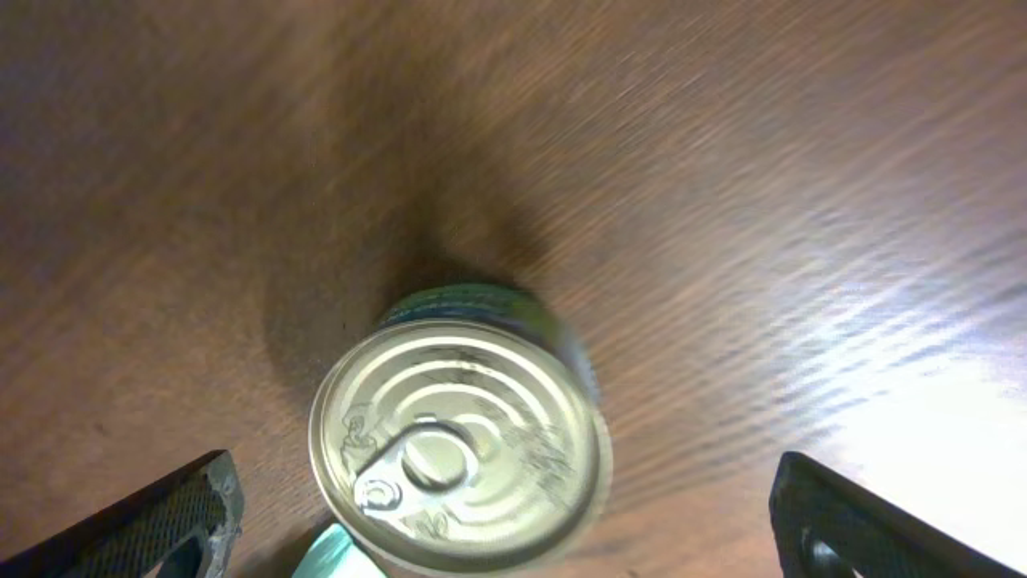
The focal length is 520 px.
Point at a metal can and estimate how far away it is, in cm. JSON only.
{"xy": [461, 459], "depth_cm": 13.1}
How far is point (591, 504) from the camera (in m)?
0.13
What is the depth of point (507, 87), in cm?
13.4
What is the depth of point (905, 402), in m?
0.15
